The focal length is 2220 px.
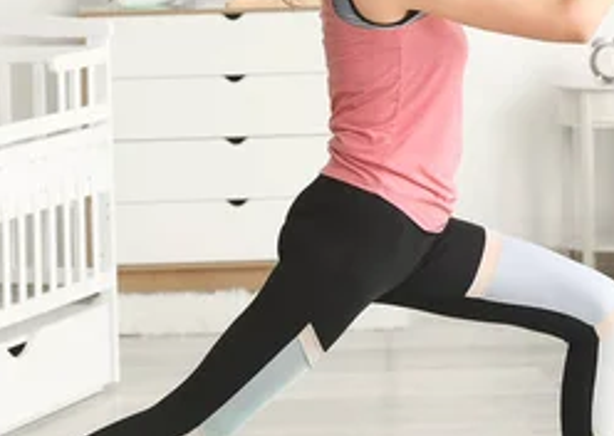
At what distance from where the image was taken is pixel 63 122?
489cm

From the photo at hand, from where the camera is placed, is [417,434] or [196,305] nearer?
[417,434]

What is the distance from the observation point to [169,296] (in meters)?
5.79

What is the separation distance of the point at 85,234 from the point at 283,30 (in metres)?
0.73

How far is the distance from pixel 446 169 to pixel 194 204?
112 inches

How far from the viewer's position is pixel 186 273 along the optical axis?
5813 millimetres

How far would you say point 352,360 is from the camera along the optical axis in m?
5.31

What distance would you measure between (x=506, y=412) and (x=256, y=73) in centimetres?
146

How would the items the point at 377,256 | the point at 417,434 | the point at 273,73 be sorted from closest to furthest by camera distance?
1. the point at 377,256
2. the point at 417,434
3. the point at 273,73

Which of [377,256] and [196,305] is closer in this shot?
[377,256]

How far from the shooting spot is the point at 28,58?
17.2ft

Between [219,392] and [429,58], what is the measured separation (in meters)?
0.52

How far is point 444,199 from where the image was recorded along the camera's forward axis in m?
2.98

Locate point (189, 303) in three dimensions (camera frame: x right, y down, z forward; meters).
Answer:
(-0.30, 0.22, 5.78)

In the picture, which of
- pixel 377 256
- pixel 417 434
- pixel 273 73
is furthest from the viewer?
pixel 273 73

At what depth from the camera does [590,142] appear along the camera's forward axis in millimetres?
6099

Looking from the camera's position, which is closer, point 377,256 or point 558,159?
point 377,256

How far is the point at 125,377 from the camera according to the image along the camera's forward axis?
17.0ft

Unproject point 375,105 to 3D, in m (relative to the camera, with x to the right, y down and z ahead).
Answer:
(0.09, -0.15, 2.90)

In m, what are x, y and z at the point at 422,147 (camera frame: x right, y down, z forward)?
(0.15, -0.09, 2.92)

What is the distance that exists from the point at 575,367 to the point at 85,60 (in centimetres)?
221

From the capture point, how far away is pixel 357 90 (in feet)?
9.56

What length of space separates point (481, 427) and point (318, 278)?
5.46 ft
